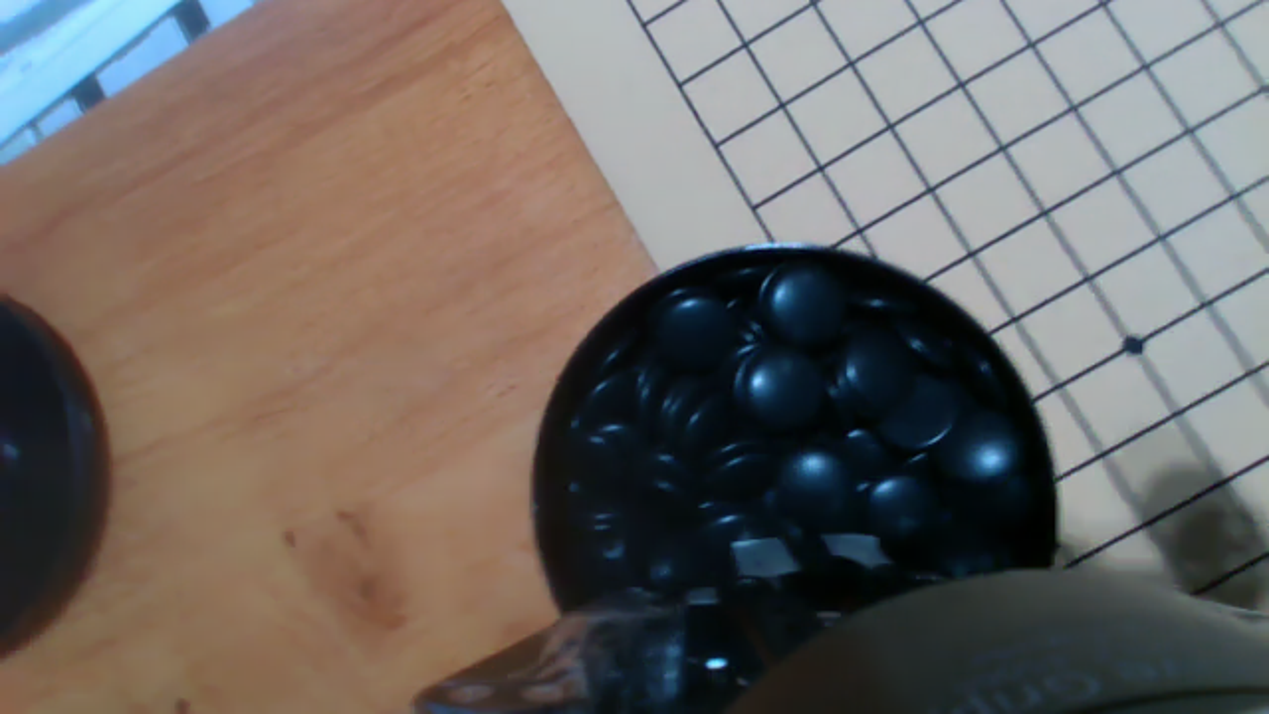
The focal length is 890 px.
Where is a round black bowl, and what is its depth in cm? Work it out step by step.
Pixel: (790, 407)
Endpoints: (539, 429), (1039, 425)
Apparent size = √((1039 − 539)² + (429 − 425)²) = 500 px
True size ≈ 12.4 cm
Distance = focal length × true size / apparent size = 890 × 12.4 / 500 = 22.1 cm
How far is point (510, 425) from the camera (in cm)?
28.0
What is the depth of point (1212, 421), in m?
0.246
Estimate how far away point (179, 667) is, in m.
0.293
